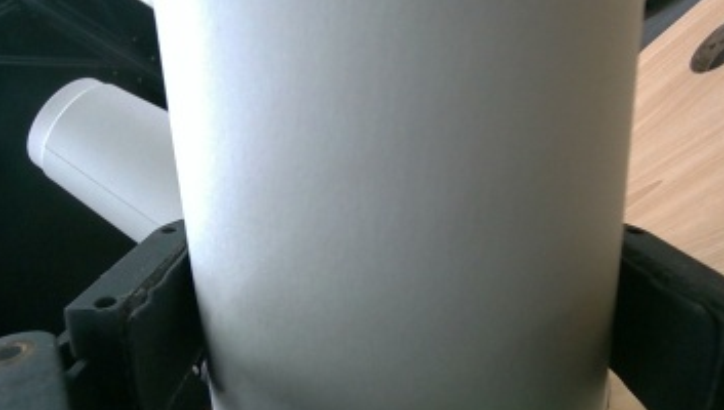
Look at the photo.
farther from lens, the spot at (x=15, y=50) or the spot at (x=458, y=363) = spot at (x=15, y=50)
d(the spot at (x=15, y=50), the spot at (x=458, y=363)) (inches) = 83.6
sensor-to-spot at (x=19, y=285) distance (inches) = 59.5
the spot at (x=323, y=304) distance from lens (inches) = 2.4
